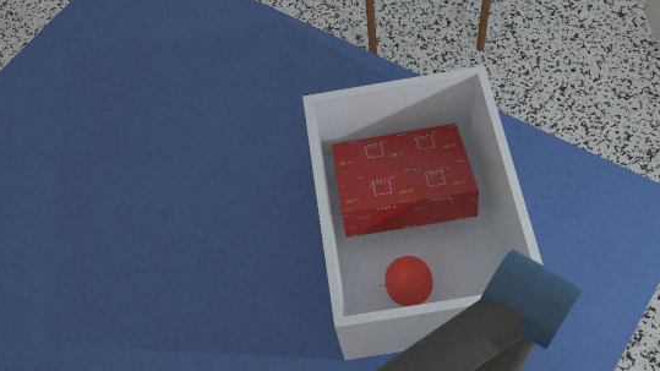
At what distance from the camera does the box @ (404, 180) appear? About 113.8cm
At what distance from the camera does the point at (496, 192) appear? About 112.9cm
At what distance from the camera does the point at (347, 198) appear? About 112.7cm
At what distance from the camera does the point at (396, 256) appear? About 117.1cm
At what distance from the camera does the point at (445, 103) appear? About 119.4cm
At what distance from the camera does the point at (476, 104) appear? About 118.0cm
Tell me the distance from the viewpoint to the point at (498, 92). About 240.6cm
